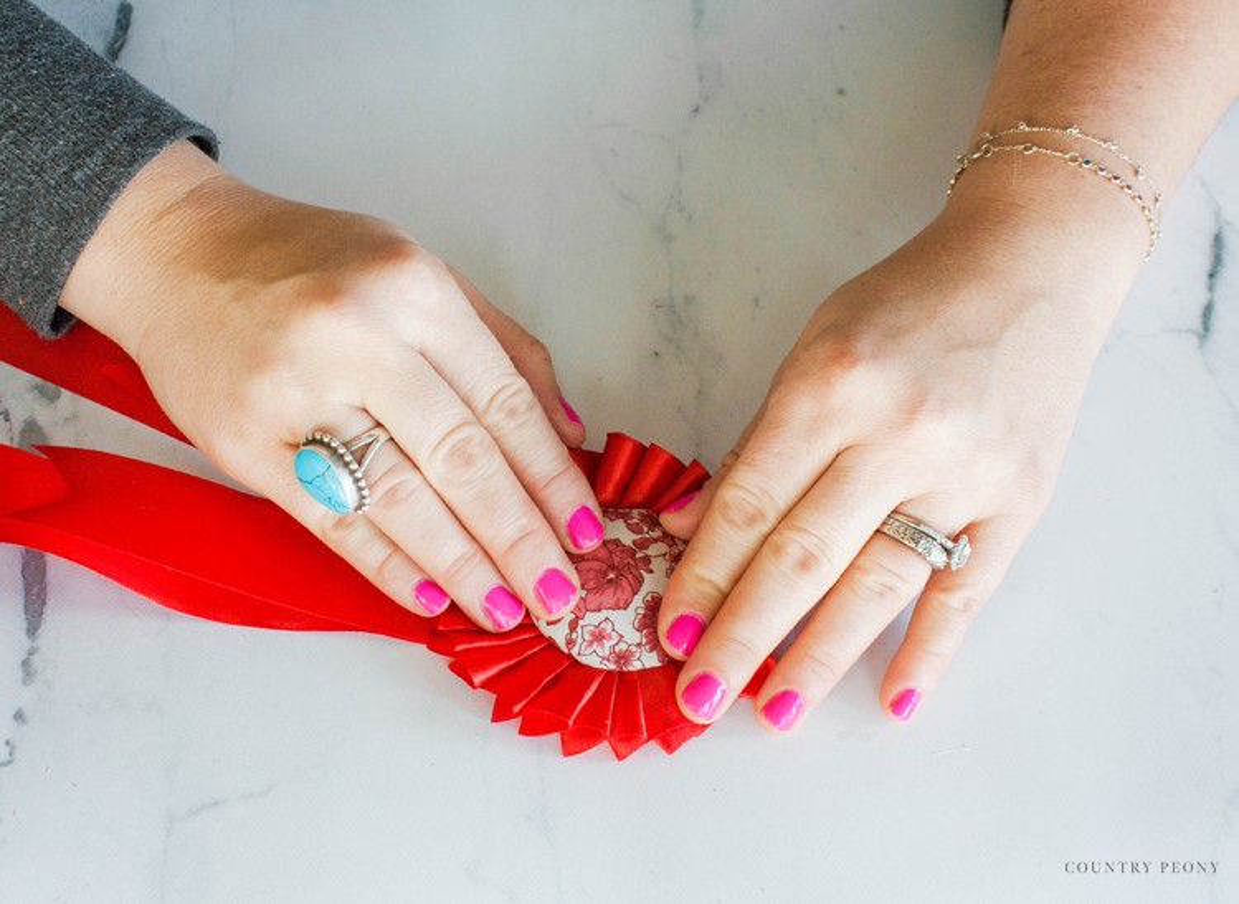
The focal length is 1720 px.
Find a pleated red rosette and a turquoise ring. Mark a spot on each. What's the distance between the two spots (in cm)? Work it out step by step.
Pleated red rosette: at (569, 678), depth: about 45.3 cm
Turquoise ring: at (337, 468), depth: about 43.8 cm
Gap in the image plane: about 8.1 cm
Depth gap = 45.3 - 43.8 = 1.5 cm
Straight-line distance = sqrt(gap in the image plane^2 + depth gap^2) = sqrt(8.1^2 + 1.5^2) = 8.2 cm
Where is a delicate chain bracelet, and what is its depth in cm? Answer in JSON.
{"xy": [1076, 162], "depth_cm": 46.8}
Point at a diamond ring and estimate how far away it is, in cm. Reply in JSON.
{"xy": [927, 541], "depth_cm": 44.8}
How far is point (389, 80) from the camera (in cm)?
55.2
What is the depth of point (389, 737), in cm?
44.8
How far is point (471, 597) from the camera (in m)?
0.452
